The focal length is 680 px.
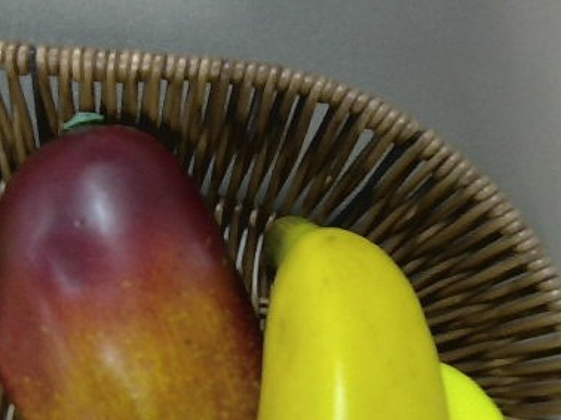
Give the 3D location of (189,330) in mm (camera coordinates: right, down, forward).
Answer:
(-22, 29, 166)

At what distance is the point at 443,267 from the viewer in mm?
212

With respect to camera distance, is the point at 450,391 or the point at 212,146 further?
the point at 212,146

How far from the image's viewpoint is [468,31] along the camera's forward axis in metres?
0.24

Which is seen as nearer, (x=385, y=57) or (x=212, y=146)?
(x=212, y=146)

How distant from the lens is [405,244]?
216mm

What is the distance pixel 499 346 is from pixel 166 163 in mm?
114

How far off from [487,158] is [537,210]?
0.083 ft

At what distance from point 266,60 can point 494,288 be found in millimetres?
105

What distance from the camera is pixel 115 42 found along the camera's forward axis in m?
0.23

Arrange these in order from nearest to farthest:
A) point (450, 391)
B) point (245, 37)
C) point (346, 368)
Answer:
1. point (346, 368)
2. point (450, 391)
3. point (245, 37)

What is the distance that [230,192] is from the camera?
218 mm

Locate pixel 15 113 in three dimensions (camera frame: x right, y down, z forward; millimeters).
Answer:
(-76, -28, 194)

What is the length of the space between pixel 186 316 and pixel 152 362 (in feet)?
0.04

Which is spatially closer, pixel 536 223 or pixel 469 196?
pixel 469 196

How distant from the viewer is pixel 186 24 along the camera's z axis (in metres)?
0.23

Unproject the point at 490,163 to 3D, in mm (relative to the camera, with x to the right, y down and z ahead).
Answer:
(73, -16, 239)

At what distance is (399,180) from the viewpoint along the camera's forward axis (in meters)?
0.20

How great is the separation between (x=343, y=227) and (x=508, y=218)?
5.2 cm

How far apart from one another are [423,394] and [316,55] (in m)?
0.13

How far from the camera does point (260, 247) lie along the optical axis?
0.733ft

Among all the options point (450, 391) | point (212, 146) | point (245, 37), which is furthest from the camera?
point (245, 37)

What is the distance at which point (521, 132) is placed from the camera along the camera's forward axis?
241mm
